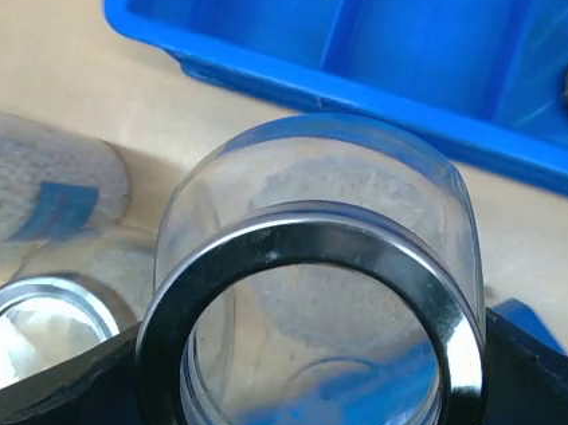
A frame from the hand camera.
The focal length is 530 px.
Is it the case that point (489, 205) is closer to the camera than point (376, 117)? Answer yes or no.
No
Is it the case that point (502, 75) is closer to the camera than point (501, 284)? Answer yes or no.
Yes
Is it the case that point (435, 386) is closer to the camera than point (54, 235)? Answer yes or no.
Yes
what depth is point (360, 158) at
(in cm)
11.7cm
